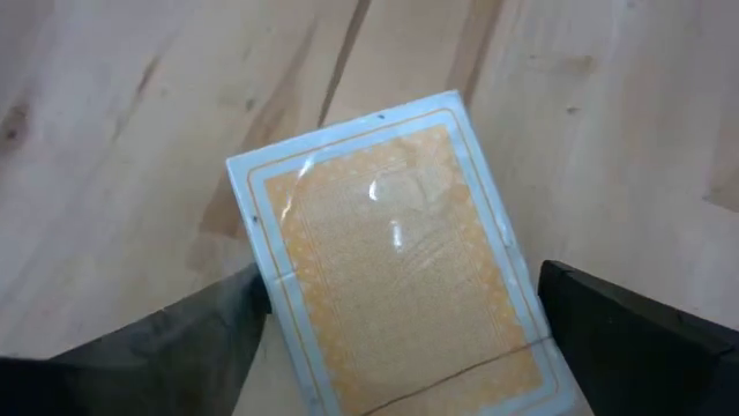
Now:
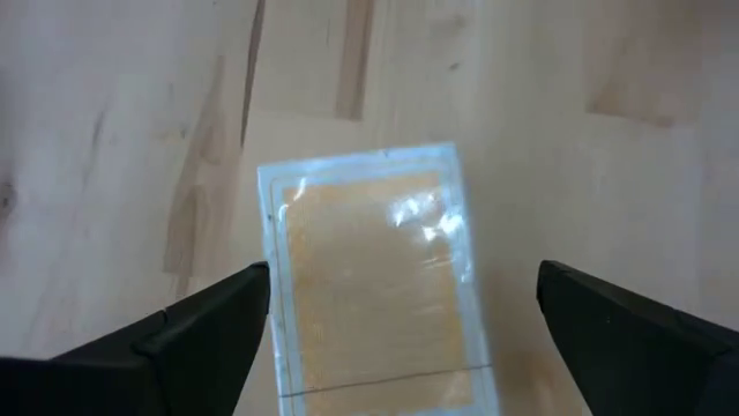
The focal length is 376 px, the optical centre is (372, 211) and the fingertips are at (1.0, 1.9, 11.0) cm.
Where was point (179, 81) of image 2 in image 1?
[255, 49]
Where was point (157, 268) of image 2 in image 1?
[181, 259]
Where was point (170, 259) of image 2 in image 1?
[197, 251]
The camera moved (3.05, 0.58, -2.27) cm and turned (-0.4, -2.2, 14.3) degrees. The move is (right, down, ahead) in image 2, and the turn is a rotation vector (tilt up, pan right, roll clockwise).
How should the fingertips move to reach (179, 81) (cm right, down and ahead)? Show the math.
Same point in image 1: (255, 49)
Lens distortion: small
Corrected for the turn = (255, 49) rotated by (0.4, 2.2, -14.3) degrees = (234, 80)
Disparity in x = 234 - 179 = 55 px
Pixels from centre = 234 - 372 = -138 px
Depth = (focal length × move right - pixels from centre × move ahead) / disparity = (376 × 3.05 - (-138) × (-2.27)) / 55 = (1146.8 - 313.26) / 55 = 833.54 / 55 = 15.2 cm
Right of the camera = (x - centre x) × depth / focal length = (179 - 372) × 15.2 / 376 = -7.8 cm
Down from the camera = (y - centre y) × depth / focal length = (81 - 211) × 15.2 / 376 = -5.3 cm
Offset = (right, down, depth) - fingertips = (-7.8, -5.3, 15.2) - (1.0, 1.9, 11.0) = (-8.8, -7.2, 4.2) cm
Between the fingers? no
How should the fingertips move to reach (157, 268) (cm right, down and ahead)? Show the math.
Same point in image 1: (181, 259)
Lens distortion: small
Corrected for the turn = (181, 259) rotated by (0.4, 2.2, -14.3) degrees = (216, 299)
Disparity in x = 216 - 157 = 59 px
Pixels from centre = 216 - 372 = -156 px
Depth = (focal length × move right - pixels from centre × move ahead) / disparity = (376 × 3.05 - (-156) × (-2.27)) / 59 = (1146.8 - 354.12) / 59 = 792.68 / 59 = 13.4 cm
Right of the camera = (x - centre x) × depth / focal length = (157 - 372) × 13.4 / 376 = -7.7 cm
Down from the camera = (y - centre y) × depth / focal length = (268 - 211) × 13.4 / 376 = 2.0 cm
Offset = (right, down, depth) - fingertips = (-7.7, 2.0, 13.4) - (1.0, 1.9, 11.0) = (-8.7, 0.1, 2.4) cm
Between the fingers? no
